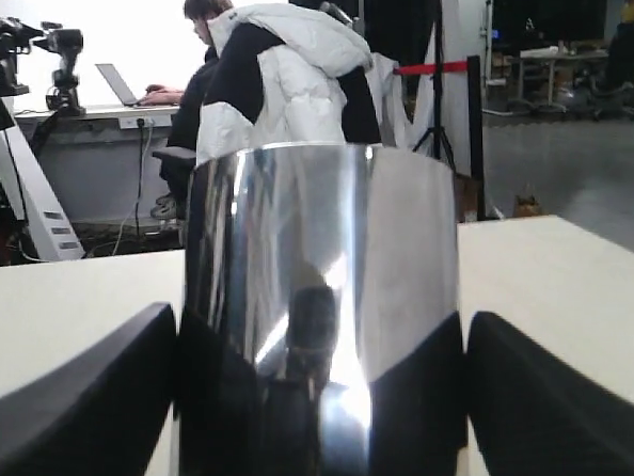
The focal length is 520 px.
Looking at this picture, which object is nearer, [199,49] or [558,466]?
[558,466]

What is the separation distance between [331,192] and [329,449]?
0.04 m

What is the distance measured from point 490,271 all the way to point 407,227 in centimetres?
44.5

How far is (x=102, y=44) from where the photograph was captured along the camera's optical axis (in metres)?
2.31

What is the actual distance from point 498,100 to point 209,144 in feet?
16.16

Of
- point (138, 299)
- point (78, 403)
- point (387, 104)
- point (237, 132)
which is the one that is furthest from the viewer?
point (387, 104)

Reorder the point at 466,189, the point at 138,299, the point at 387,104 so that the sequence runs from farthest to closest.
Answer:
1. the point at 387,104
2. the point at 466,189
3. the point at 138,299

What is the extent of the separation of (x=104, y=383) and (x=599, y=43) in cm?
599.6

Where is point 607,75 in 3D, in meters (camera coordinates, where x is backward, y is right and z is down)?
(-5.079, 2.796, -1.569)

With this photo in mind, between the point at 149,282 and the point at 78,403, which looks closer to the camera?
the point at 78,403

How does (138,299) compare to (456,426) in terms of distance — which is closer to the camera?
(456,426)

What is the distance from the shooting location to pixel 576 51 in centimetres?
518.9

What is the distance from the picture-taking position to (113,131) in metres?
2.40

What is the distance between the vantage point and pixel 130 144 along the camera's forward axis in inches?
97.19

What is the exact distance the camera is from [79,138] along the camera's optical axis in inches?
96.26

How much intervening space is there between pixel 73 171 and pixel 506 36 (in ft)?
15.06

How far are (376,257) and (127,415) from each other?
5.1 centimetres

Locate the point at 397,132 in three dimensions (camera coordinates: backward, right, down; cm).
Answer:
(-289.3, 44.6, -58.2)

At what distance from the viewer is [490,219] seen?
2.71 m

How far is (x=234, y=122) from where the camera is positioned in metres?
1.39

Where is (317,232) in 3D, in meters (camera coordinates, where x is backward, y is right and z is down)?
(-0.091, 0.000, -0.001)

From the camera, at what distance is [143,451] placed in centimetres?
10.2

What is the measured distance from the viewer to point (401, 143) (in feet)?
9.48
